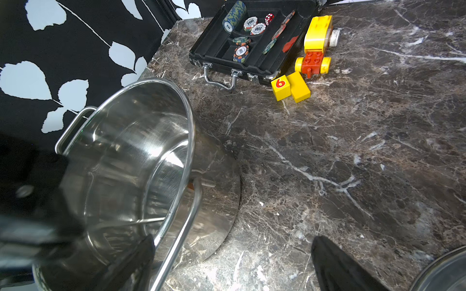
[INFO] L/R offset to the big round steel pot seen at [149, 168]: 7.1 in left
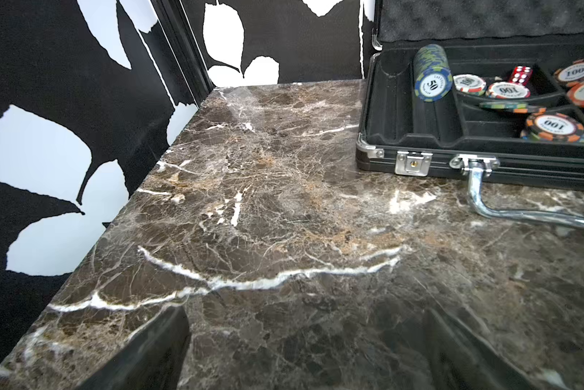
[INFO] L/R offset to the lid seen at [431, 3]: 6.5 in right
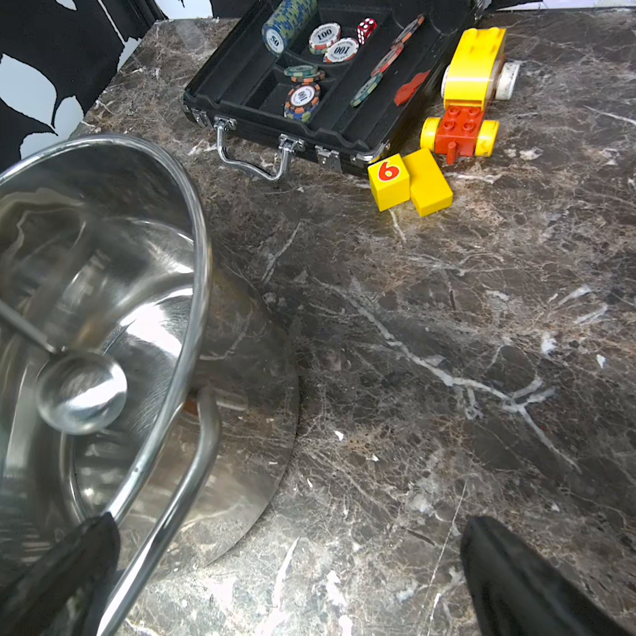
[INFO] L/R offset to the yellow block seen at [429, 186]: 4.9 in right
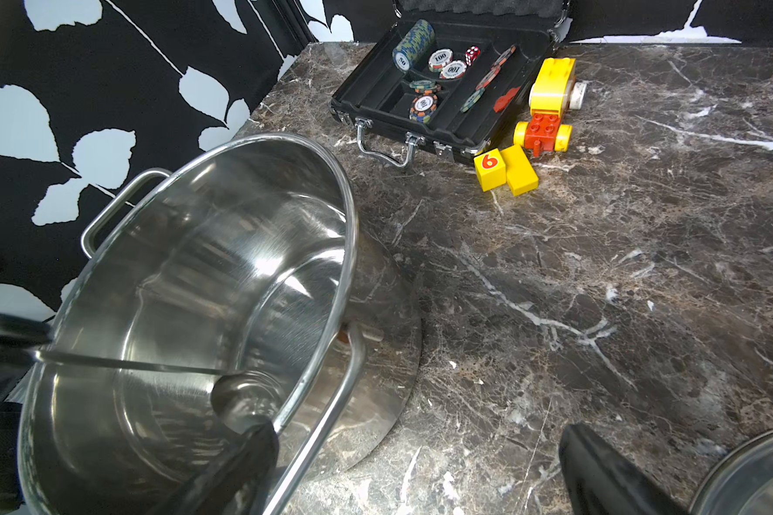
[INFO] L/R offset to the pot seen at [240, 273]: 7.9 in left
